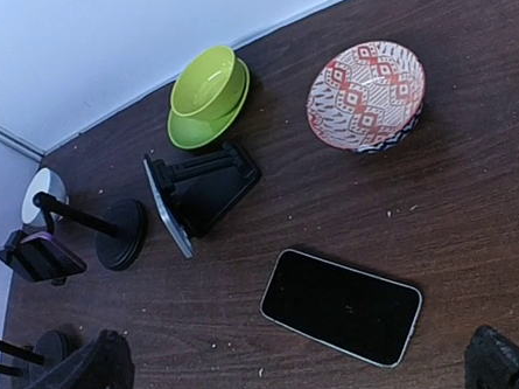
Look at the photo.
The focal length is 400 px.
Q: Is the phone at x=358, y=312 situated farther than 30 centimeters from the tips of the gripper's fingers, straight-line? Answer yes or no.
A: no
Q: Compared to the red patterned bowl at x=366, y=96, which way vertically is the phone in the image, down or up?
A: down
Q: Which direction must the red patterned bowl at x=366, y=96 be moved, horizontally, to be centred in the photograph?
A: left
